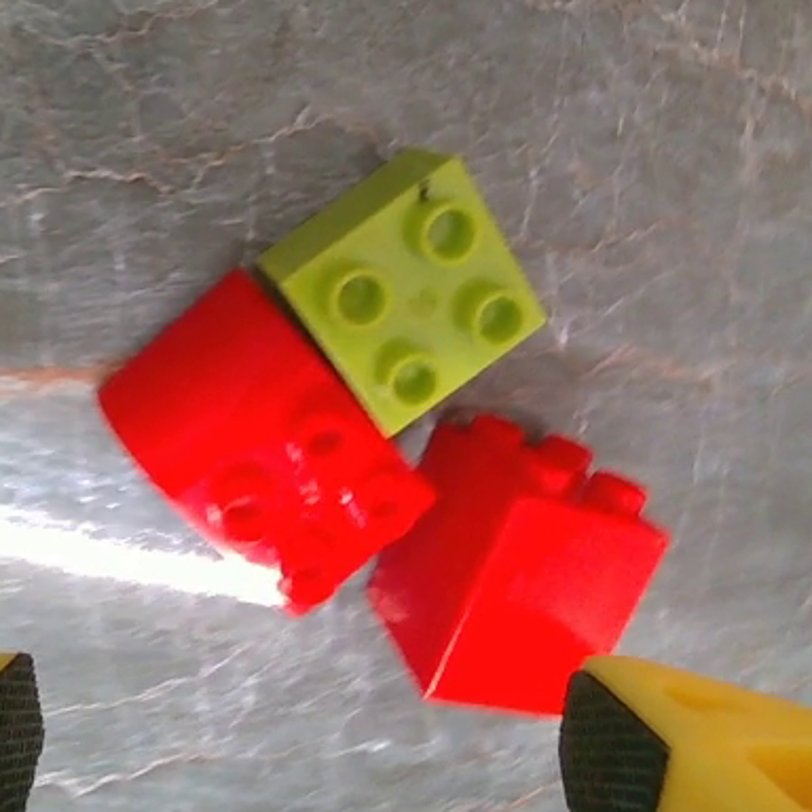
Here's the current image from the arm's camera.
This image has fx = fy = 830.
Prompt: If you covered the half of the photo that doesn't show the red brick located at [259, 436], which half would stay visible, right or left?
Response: Left

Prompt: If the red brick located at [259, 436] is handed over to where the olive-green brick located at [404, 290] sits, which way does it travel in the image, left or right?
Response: Right

